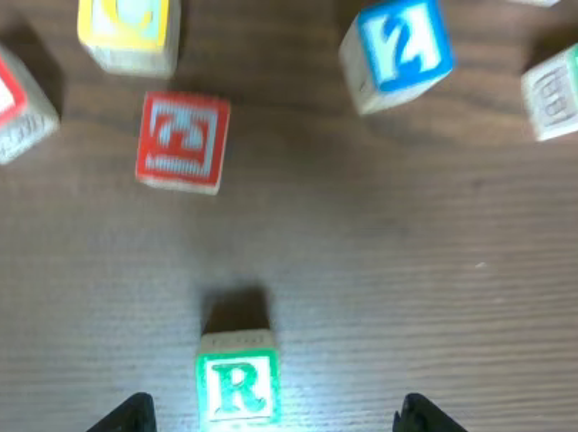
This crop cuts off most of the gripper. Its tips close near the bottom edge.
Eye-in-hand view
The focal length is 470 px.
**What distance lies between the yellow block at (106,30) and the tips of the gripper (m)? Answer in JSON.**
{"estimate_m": 0.137}

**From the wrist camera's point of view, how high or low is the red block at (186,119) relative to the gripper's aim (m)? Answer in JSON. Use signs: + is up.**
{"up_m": 0.045}

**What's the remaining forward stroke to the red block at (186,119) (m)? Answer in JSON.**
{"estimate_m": 0.092}

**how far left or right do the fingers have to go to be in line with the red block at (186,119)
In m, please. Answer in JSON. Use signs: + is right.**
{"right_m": -0.029}

